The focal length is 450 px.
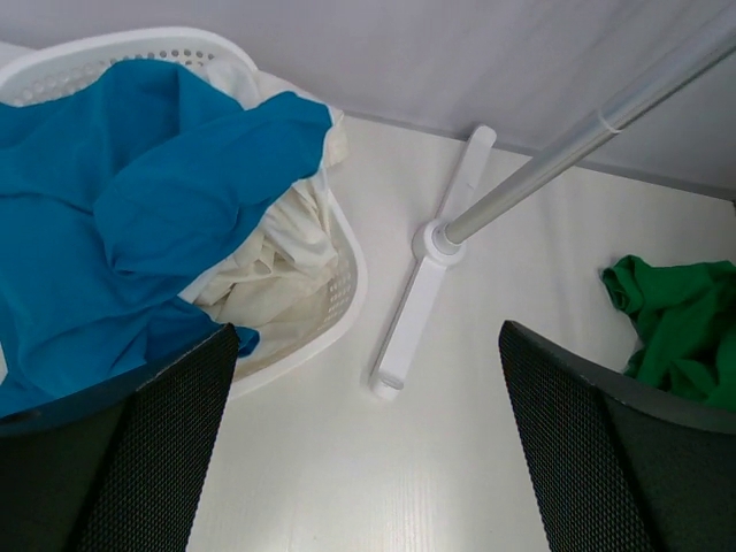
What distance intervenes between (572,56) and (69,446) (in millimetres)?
567

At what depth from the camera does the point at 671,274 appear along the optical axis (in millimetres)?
548

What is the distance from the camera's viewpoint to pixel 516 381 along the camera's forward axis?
5.25 inches

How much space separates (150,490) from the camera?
9.2cm

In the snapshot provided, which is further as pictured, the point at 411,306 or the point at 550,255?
the point at 550,255

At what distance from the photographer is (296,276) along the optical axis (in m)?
0.42

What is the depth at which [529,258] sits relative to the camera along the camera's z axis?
0.55 m

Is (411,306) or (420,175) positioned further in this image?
(420,175)

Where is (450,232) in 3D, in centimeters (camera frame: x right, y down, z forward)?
(8.4, -5.0, 48.2)

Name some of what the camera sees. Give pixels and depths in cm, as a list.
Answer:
- white basket (346, 289): 41.0 cm

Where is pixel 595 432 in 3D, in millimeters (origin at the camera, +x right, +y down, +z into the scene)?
(44, 30, 87)

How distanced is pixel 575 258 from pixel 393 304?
0.26 m

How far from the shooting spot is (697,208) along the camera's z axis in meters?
0.66

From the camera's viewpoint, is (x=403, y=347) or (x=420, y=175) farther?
(x=420, y=175)

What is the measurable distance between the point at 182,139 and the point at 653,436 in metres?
0.33

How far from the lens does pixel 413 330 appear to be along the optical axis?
463 mm

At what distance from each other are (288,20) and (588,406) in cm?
48.7

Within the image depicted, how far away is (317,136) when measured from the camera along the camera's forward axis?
1.252ft
